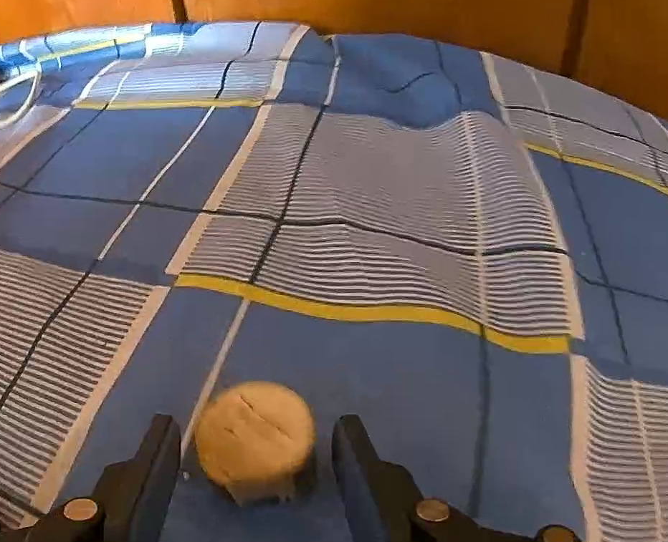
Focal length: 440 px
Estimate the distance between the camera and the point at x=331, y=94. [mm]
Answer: 282 millimetres.
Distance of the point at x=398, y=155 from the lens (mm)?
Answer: 241 millimetres.
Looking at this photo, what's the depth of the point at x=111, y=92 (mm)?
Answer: 305 millimetres.
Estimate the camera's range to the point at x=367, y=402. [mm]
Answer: 139 millimetres.
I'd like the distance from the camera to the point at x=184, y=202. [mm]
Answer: 214 millimetres.
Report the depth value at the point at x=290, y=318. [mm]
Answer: 165 millimetres.
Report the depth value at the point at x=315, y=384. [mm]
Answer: 145 millimetres.
